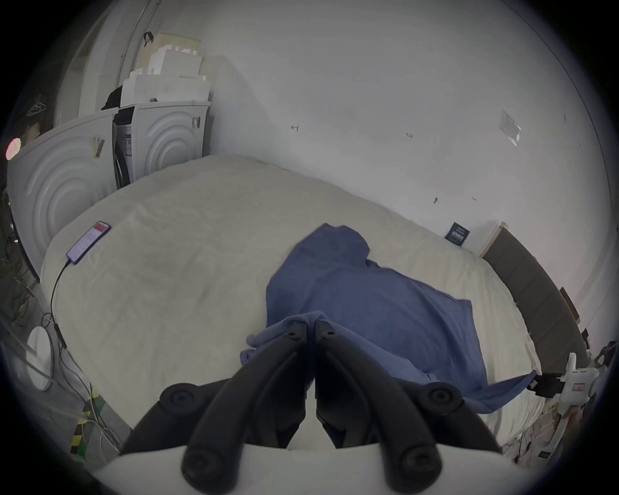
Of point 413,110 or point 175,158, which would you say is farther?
point 175,158

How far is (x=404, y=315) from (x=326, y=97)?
1.114m

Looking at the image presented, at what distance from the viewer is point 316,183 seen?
0.943 m

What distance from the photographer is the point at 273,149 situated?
104.5 cm

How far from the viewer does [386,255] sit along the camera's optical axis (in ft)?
1.869

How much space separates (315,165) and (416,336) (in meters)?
1.026

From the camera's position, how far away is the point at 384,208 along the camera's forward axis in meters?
0.986

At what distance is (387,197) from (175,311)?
1.157 metres

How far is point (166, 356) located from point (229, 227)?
34.4 cm

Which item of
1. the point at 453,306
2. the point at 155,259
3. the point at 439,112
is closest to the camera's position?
the point at 155,259

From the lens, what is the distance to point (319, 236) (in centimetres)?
51.9

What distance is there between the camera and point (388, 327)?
34.4cm

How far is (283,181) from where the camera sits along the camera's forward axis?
2.684ft

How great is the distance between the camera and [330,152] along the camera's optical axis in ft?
3.247

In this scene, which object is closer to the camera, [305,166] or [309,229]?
[309,229]

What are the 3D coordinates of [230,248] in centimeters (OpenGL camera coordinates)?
(-18.3, -0.2, -40.1)

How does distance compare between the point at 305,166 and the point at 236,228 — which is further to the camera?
the point at 305,166

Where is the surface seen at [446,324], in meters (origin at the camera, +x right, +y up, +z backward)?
(0.364, -0.203, -0.371)

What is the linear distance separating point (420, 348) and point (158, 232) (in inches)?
26.91

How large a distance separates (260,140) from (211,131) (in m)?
0.418

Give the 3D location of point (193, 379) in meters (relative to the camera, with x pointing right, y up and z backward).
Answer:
(-0.166, -0.189, -0.183)

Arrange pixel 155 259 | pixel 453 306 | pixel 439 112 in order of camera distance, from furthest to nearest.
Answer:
pixel 439 112
pixel 453 306
pixel 155 259

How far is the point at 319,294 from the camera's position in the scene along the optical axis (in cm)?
36.2
